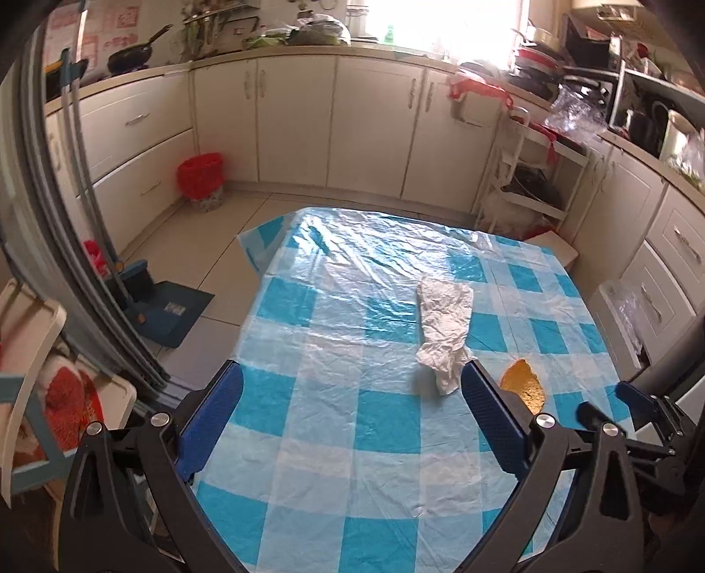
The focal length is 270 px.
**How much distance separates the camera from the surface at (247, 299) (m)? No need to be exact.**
0.84 m

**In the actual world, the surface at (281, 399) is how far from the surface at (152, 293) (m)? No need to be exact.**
0.70 m

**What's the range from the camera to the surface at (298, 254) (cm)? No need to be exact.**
34 cm

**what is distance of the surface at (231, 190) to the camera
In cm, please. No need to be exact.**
135 cm

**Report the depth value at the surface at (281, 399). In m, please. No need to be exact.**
0.21 m

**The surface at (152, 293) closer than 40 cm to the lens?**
no

